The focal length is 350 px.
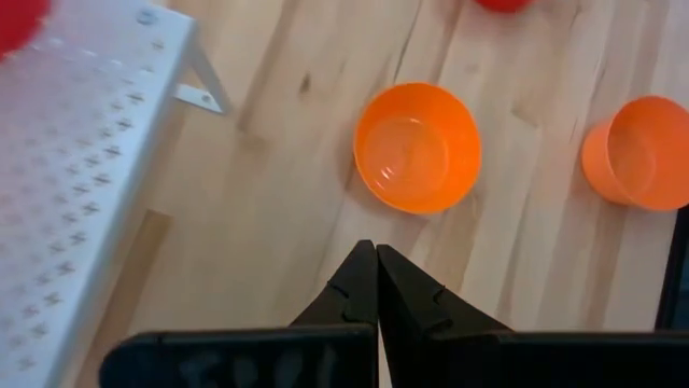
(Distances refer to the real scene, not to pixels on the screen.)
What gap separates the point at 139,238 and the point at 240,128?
13.4cm

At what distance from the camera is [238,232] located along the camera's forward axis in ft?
1.060

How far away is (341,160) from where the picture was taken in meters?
0.344

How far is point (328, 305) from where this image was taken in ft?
0.218

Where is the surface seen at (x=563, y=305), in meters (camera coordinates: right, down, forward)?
(0.229, 0.115, 0.367)

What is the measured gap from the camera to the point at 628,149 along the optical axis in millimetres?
391

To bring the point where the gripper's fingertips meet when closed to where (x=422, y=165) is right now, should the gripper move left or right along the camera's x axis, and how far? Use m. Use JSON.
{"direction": "right", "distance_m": 0.066}

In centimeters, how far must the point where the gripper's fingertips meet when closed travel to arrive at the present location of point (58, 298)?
17.3

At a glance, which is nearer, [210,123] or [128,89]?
[128,89]

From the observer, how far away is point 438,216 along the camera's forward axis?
0.354 meters

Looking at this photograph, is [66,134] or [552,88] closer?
[66,134]

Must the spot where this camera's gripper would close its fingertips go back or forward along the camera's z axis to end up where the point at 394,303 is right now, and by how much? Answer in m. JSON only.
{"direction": "back", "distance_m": 0.031}

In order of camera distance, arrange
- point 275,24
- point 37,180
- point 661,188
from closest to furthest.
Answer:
1. point 37,180
2. point 275,24
3. point 661,188

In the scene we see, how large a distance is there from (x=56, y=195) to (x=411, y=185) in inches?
10.86

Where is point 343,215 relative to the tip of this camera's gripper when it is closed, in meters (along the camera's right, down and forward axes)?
(-0.014, -0.002, 0.230)

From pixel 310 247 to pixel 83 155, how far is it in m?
0.195

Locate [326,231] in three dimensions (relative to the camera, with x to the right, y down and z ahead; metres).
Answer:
(-0.020, 0.033, 0.336)

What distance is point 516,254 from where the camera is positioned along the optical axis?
1.193 ft

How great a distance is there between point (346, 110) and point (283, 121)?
63mm

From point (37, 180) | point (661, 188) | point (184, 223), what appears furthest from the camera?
point (661, 188)

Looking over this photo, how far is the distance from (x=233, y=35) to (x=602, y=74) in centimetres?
41.2

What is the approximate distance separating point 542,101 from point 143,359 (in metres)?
0.439

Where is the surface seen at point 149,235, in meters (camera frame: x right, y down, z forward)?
(-0.178, 0.034, 0.311)

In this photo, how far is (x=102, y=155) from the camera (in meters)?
0.184

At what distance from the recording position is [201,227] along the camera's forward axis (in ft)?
1.045

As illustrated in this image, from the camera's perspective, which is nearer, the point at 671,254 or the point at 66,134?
the point at 66,134

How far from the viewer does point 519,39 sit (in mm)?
387
